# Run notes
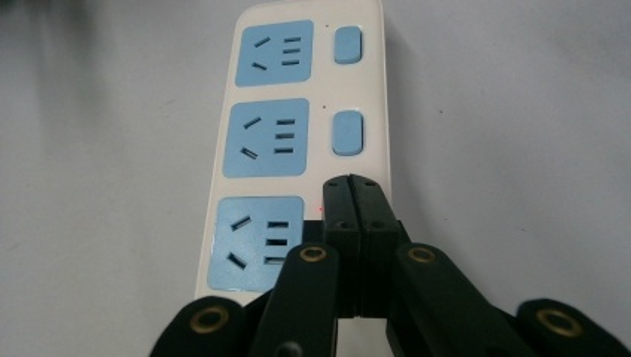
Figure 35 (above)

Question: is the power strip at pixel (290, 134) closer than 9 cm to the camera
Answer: No

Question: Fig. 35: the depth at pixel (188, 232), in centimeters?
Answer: ~15.4 cm

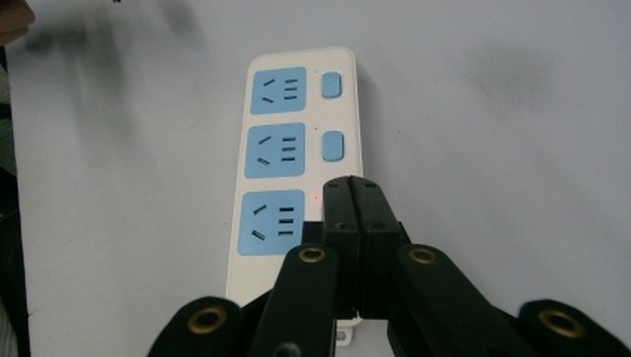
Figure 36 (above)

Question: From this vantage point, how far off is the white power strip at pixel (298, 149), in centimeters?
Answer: ~18.1 cm

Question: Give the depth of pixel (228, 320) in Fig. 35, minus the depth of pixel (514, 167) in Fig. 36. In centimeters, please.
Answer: -13.4 cm

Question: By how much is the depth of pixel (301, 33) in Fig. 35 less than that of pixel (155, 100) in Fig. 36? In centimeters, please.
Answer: 10.7 cm

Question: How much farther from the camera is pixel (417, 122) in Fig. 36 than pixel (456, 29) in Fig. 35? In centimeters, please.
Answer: 4.6 cm

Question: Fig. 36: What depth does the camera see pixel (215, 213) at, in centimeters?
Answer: ~20.6 cm

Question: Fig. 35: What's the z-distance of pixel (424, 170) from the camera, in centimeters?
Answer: ~14.3 cm

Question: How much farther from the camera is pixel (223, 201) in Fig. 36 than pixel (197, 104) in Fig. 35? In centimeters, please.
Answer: 2.8 cm

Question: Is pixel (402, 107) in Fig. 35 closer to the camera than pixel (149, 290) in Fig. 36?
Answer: Yes

